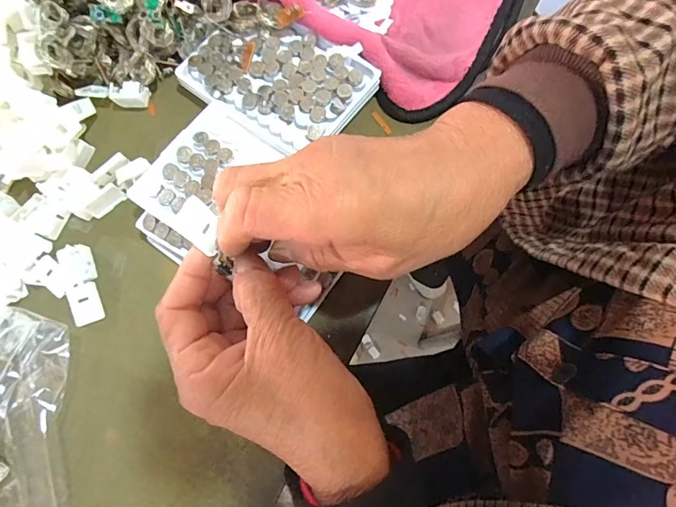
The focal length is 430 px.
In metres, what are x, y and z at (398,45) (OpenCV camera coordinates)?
(0.046, -0.158, 0.323)

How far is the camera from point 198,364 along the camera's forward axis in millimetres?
191

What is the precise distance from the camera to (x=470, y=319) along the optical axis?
42.5 centimetres

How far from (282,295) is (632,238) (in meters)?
0.213

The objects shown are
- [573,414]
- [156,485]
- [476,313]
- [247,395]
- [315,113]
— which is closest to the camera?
[247,395]

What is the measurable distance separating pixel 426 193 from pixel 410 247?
25 millimetres

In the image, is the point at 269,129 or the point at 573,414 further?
the point at 269,129

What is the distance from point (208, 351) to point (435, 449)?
268 millimetres

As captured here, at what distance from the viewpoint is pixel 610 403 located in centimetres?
21.6

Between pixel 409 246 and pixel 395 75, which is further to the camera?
pixel 395 75

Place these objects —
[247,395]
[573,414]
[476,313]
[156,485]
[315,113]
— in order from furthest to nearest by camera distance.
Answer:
[476,313]
[315,113]
[156,485]
[573,414]
[247,395]

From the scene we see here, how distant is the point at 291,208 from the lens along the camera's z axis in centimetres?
17.6

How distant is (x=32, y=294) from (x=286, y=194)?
240 millimetres

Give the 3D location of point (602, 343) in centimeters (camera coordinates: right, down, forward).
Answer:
(14.8, 5.0, 24.2)

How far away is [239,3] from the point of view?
1.069 ft

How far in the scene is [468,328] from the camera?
1.373 feet

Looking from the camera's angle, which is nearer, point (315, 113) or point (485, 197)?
point (485, 197)

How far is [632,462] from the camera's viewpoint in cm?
20.1

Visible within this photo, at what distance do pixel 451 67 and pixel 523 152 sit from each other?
0.492ft

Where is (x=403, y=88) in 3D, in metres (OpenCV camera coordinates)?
(0.047, -0.121, 0.310)

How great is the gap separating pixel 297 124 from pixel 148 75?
0.428ft

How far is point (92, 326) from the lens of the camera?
29.2 centimetres

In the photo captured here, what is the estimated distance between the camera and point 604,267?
254mm
